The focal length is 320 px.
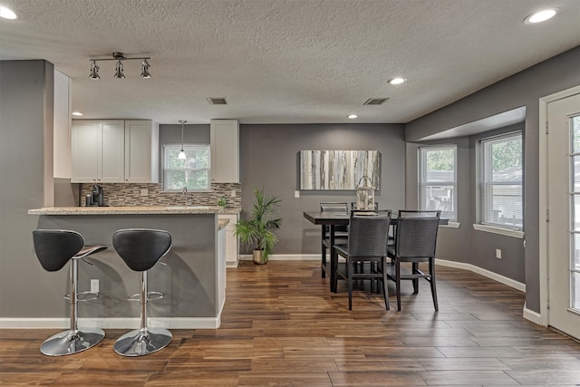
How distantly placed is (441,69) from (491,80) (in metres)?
0.67

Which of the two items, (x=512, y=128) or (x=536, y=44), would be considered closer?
(x=536, y=44)

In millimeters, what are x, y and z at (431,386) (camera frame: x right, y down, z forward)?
(864, 1175, 1941)

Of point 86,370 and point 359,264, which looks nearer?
point 86,370

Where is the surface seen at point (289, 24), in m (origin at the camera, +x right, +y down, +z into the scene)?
(0.00, -1.15, 2.17)

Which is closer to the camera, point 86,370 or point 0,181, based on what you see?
point 86,370

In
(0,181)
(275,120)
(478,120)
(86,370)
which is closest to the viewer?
(86,370)

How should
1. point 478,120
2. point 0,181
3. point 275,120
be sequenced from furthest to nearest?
point 275,120, point 478,120, point 0,181

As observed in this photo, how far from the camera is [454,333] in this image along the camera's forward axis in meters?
2.64

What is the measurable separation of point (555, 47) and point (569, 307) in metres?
2.07

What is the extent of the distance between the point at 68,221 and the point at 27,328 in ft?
3.21

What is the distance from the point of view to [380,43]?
2.46 meters

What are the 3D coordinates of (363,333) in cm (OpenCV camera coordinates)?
(61, 116, 263)

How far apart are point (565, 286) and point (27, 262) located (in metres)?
4.50

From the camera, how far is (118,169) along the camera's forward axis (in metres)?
5.09

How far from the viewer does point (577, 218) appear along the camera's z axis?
252 cm

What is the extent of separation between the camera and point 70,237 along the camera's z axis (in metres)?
2.31

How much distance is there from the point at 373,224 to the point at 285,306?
1.22m

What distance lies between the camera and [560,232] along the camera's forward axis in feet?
8.63

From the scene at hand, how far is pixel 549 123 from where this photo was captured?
271 cm

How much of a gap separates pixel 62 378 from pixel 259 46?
266cm

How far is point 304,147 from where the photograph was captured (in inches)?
214

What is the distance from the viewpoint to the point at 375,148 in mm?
5465
